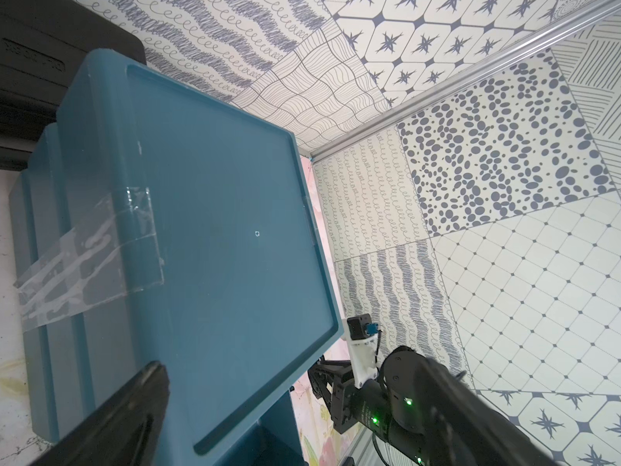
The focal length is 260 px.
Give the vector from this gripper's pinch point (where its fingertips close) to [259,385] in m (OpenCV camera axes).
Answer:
(-0.026, 0.040, 0.067)

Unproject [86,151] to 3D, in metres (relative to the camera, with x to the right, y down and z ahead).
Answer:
(-0.118, -0.040, 0.129)

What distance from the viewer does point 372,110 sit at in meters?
0.731

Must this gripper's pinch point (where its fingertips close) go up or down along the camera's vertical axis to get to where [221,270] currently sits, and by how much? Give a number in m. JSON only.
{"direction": "up", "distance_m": 0.027}

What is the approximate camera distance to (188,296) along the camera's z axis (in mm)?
135

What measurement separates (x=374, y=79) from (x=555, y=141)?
40.8 cm

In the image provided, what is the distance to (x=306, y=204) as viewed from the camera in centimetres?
26.4

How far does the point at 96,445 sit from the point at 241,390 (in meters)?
0.099

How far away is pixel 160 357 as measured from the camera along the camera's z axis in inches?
4.53

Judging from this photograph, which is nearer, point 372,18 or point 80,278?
point 80,278

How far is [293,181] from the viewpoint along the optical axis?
10.23 inches

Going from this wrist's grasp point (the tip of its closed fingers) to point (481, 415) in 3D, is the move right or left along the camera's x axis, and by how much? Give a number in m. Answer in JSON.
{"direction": "right", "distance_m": 0.051}

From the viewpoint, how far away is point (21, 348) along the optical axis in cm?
22.0

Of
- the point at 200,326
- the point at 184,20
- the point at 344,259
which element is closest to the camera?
the point at 200,326

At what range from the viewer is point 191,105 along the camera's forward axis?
0.561ft

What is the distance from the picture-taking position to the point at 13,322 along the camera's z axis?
21.9 centimetres

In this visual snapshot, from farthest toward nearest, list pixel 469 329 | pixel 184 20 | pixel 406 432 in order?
1. pixel 469 329
2. pixel 184 20
3. pixel 406 432

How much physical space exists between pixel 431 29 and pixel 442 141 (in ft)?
0.890

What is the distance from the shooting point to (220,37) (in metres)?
0.402

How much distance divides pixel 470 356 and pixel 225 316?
72.1 centimetres

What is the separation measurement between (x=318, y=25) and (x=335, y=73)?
128mm

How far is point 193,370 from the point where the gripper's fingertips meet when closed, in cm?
6.3

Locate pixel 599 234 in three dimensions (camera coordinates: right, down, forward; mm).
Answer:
(572, 3, 562)

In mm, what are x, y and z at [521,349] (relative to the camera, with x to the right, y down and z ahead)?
(467, 242, 623)

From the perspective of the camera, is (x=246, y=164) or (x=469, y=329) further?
(x=469, y=329)

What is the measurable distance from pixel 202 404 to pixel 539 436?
2.609 ft

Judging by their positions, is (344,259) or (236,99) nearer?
(236,99)
